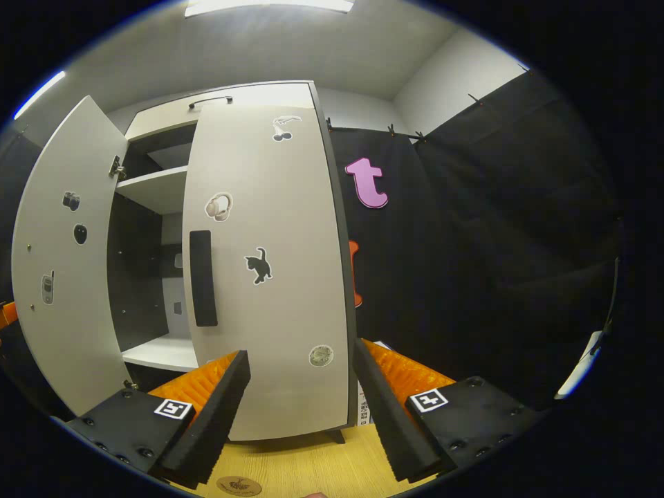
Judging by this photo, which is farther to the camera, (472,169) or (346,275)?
(472,169)

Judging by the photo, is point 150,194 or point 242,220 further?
point 150,194

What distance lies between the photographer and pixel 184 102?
14.20 inches

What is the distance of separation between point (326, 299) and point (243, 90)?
1.989ft

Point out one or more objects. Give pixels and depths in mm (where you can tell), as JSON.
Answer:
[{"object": "white cabinet", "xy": [161, 117], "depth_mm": 339}, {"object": "wooden table", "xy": [292, 464]}]

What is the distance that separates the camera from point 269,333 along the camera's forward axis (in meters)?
0.308

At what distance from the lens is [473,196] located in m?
0.917

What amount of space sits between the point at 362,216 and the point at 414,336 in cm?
67.3

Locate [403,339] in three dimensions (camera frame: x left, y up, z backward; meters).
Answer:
(-0.346, -0.460, -0.905)

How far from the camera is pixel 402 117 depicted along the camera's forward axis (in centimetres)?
175.1

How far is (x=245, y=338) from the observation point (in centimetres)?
29.5

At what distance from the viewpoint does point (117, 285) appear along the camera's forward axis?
32.1 centimetres

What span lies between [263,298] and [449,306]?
39.54 inches

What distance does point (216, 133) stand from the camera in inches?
13.72

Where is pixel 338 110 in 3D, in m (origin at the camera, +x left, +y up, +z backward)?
(-0.115, 1.298, -1.503)

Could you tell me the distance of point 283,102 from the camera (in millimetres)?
413

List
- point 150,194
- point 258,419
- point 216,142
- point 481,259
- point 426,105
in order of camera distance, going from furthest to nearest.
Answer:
point 426,105
point 481,259
point 150,194
point 216,142
point 258,419

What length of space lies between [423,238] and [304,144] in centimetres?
81.2
